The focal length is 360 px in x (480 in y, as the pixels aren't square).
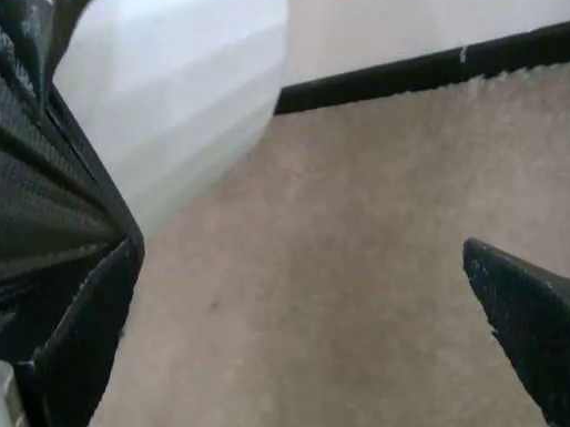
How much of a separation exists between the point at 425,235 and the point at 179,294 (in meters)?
0.466

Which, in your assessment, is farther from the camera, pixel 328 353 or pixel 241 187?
pixel 241 187

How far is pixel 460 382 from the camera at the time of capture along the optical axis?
461 mm

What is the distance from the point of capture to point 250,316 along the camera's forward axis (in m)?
0.629

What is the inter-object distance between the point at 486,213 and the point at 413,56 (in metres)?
0.213

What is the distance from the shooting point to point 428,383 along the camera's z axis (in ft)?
1.560

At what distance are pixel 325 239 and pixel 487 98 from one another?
0.969 feet

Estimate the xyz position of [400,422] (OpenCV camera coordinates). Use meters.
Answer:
(0.151, 0.205, 0.472)

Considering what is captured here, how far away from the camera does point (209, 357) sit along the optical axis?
630 millimetres

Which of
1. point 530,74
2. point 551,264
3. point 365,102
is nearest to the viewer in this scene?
point 551,264

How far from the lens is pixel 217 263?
701mm

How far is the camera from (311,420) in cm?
51.9

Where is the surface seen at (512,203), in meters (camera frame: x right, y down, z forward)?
(0.310, -0.010, 0.511)

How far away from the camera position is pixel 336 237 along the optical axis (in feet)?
1.997

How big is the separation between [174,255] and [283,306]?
284 mm

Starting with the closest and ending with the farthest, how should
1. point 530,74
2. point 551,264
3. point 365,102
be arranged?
point 551,264, point 530,74, point 365,102

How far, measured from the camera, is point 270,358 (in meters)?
0.581

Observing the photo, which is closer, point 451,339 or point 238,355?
point 451,339

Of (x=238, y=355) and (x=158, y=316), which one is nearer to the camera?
(x=238, y=355)

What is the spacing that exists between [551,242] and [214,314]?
517 mm

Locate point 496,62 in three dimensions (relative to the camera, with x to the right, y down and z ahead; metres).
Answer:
(0.315, -0.169, 0.565)

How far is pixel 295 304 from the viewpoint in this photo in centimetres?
59.7

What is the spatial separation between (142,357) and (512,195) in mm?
667
